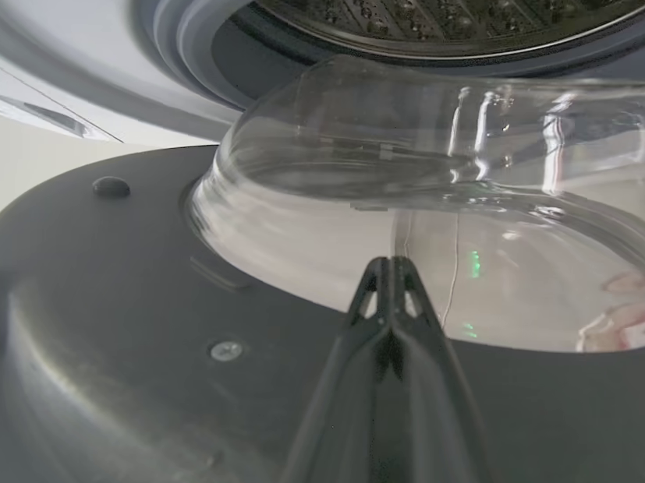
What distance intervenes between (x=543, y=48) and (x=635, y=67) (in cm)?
12.1

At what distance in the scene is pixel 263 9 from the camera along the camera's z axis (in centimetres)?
34.5

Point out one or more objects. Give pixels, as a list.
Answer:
- grey-blue rubber ring (200, 40)
- perforated steel drum (451, 1)

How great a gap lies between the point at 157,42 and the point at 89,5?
0.036 meters

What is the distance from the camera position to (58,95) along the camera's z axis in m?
0.273

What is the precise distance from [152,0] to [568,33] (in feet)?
1.132

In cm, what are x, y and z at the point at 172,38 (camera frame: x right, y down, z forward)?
(-7.1, -9.8, 19.7)

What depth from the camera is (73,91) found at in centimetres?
26.9

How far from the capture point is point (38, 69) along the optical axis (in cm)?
23.3

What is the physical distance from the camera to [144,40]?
0.204 m

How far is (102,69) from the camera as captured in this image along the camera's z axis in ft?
0.828

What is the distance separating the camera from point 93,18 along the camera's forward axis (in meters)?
0.181

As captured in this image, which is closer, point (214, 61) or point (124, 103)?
point (214, 61)

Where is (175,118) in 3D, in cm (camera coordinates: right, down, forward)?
(-12.7, -10.8, 36.1)

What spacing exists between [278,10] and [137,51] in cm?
19.2

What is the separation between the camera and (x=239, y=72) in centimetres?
30.2
